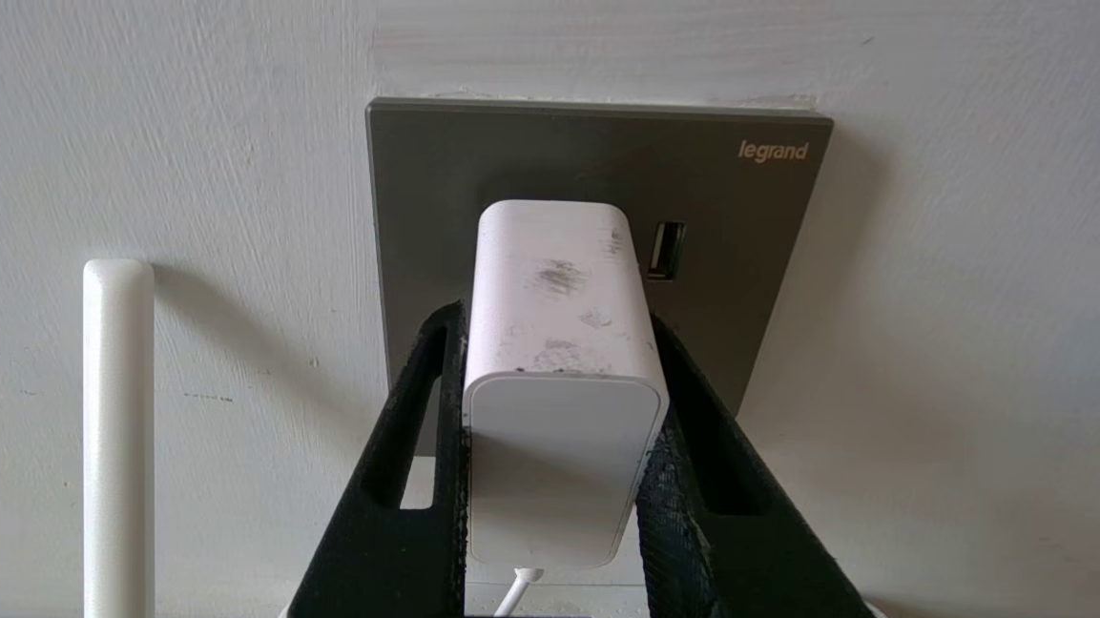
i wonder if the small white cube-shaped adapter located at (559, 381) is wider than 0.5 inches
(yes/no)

Yes

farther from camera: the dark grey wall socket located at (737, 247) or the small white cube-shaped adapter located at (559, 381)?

dark grey wall socket

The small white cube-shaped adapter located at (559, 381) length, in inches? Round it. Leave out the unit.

3

